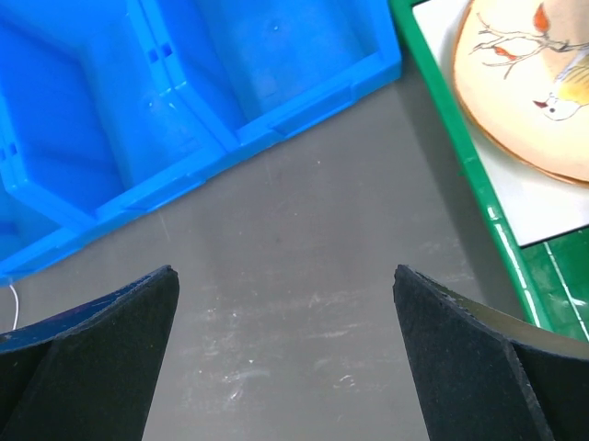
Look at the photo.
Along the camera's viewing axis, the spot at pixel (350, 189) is 324 mm out.
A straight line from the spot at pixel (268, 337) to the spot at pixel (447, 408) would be 252 mm long.
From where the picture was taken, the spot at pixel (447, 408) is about 99 mm away.
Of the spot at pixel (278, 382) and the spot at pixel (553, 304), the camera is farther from the spot at pixel (278, 382).
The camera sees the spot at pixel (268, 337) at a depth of 336 mm.
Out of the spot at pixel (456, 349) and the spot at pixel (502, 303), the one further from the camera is the spot at pixel (502, 303).
